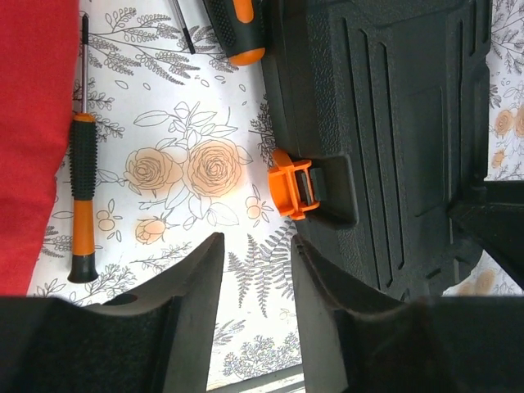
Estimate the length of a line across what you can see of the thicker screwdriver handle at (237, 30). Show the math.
Real size ≈ 2.8 cm
Opposite edges: (215, 34), (265, 27)
Size in pixels = √((265 − 215)² + (34 − 27)²) = 50 px
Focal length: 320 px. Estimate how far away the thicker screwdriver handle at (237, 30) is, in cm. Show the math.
Depth = focal length × real size ÷ size in pixels = 320 × 2.8 ÷ 50 = 17.9 cm
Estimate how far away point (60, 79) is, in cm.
14.8
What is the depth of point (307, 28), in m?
0.150
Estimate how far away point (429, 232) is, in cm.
21.9
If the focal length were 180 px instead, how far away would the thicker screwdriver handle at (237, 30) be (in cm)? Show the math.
Depth = focal length × real size ÷ size in pixels = 180 × 2.8 ÷ 50 = 10.1 cm
